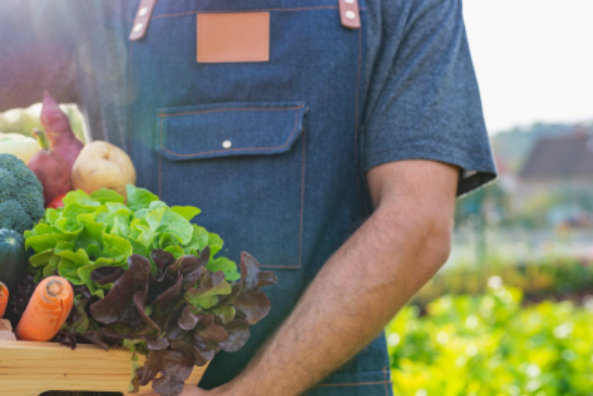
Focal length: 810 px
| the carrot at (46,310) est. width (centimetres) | 3.7 |
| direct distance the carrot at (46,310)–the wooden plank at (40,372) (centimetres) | 7.2 |
